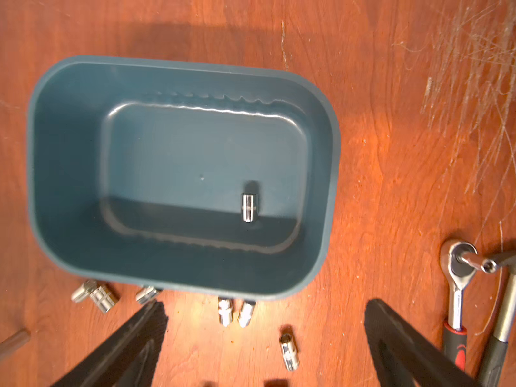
Euclidean distance to the small socket at pixel 287,344 from fingertips: 170 mm
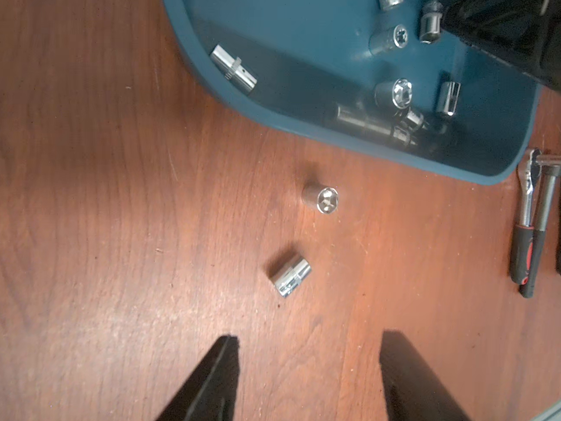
Euclidean distance to the smaller socket at pixel 393,38 from fingertips: 175 mm
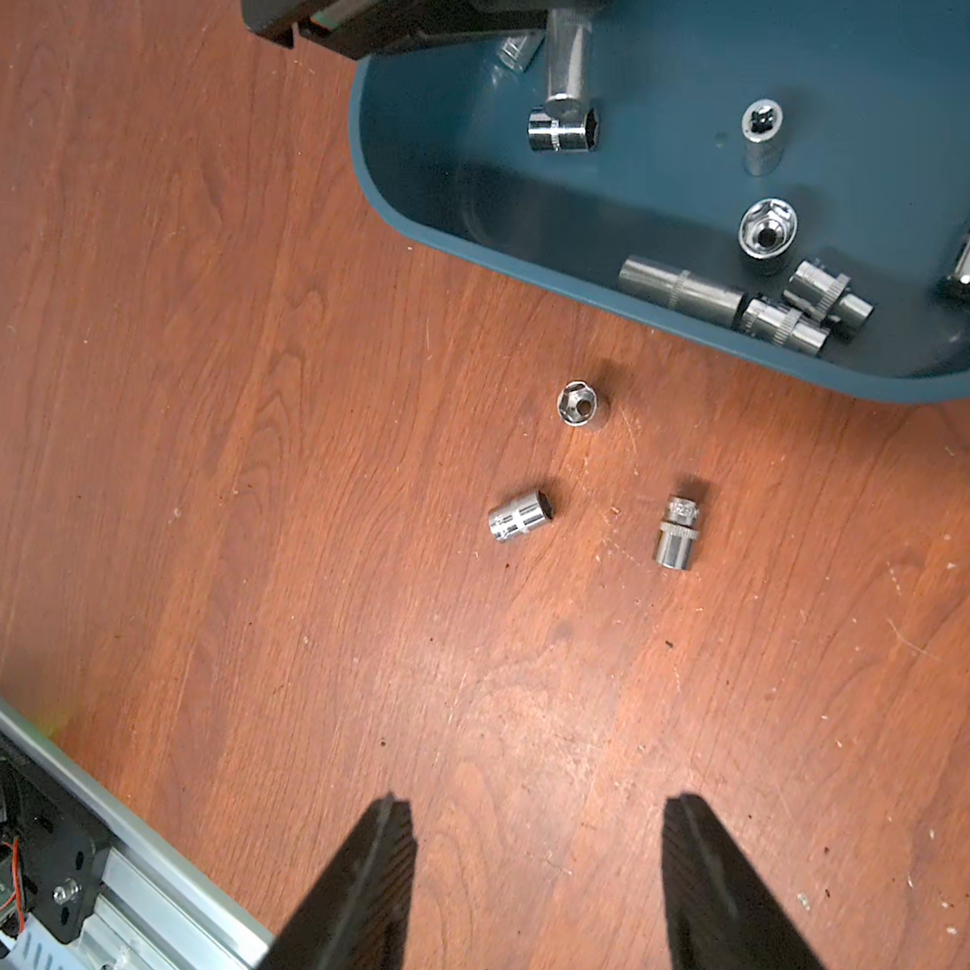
Euclidean distance to the short socket at pixel 512,520 from fingertips: 164 mm
